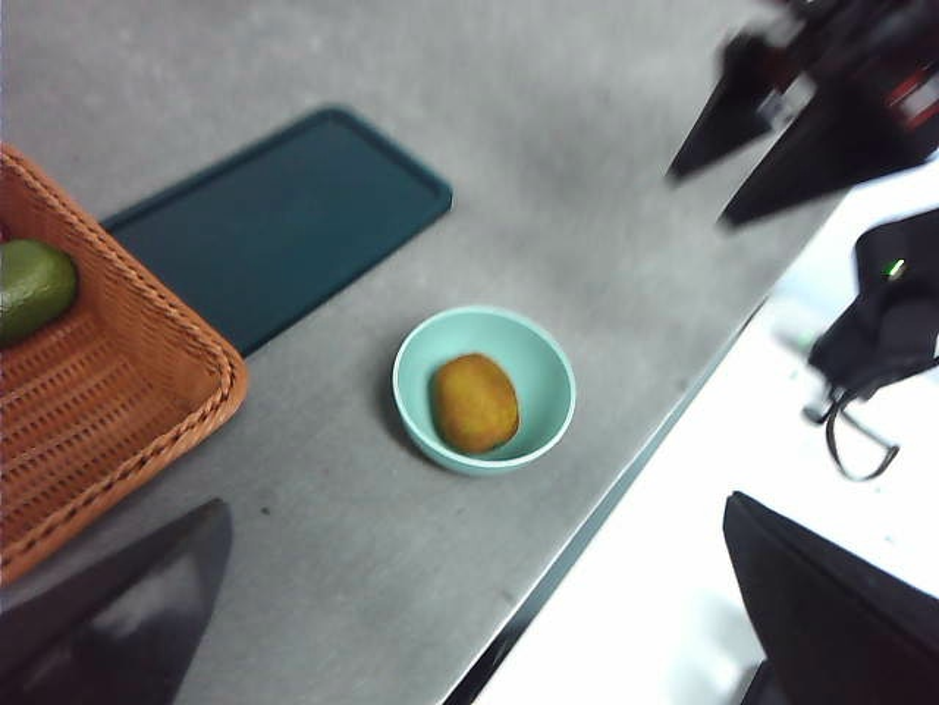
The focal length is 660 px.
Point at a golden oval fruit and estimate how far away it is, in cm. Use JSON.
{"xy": [474, 400], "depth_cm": 44.2}
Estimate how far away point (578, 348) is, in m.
0.532
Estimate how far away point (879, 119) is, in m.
0.270
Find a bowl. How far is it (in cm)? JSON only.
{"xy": [546, 362], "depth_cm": 46.7}
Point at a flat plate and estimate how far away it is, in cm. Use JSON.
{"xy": [279, 221], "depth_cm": 54.5}
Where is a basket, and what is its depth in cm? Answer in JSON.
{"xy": [103, 397], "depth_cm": 42.3}
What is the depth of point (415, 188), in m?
0.594
